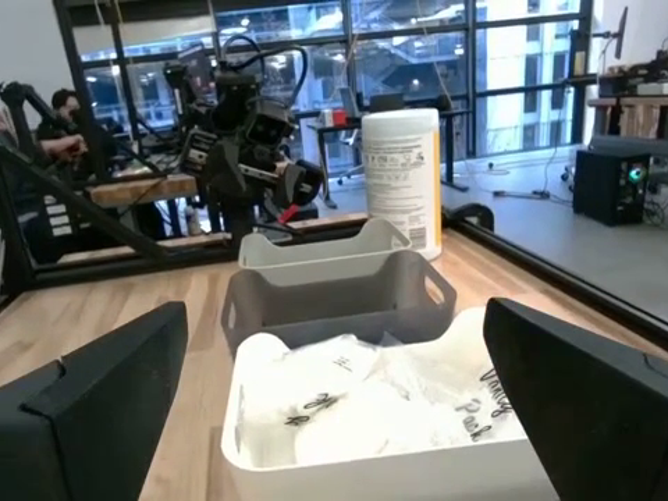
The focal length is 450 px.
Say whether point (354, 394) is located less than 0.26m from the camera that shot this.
no
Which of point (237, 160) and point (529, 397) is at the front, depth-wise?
Point (529, 397), by the look of it.
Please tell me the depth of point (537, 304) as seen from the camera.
Depth: 0.523m.
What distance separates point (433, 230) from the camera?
Close to 0.667m.
